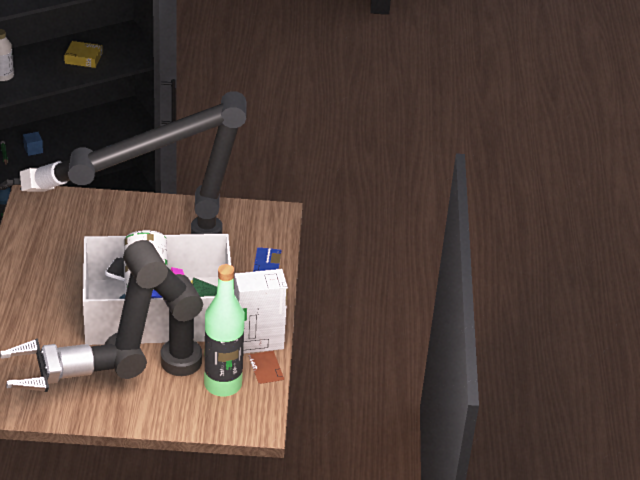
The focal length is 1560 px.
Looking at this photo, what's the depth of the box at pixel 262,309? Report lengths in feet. 10.2 feet
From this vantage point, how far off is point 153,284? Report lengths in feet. 9.6 feet
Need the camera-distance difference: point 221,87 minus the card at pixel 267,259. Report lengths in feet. 5.4 feet
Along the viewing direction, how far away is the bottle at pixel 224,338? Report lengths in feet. 9.8 feet
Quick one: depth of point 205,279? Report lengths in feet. 11.0 feet
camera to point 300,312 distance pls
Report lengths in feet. 13.9 feet
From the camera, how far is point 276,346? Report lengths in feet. 10.5 feet
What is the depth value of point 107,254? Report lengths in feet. 10.8 feet
